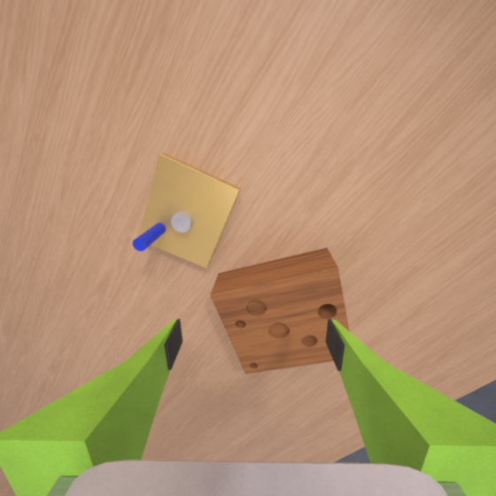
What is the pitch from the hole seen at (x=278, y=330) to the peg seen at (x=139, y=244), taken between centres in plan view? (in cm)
13

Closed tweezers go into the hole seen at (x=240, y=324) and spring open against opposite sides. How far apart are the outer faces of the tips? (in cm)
1

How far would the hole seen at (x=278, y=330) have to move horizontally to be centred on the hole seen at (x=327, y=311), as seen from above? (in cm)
4

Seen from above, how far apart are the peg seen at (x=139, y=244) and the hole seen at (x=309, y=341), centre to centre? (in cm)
16

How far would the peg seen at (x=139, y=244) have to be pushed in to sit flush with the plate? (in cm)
3

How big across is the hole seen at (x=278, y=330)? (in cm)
2

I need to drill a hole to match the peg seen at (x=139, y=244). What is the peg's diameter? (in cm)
1

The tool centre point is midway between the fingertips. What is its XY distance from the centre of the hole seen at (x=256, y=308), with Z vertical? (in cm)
2

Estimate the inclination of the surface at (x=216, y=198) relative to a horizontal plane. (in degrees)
0

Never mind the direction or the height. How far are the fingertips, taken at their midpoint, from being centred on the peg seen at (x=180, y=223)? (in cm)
8

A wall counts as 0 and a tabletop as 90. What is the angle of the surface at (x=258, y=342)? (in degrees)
90

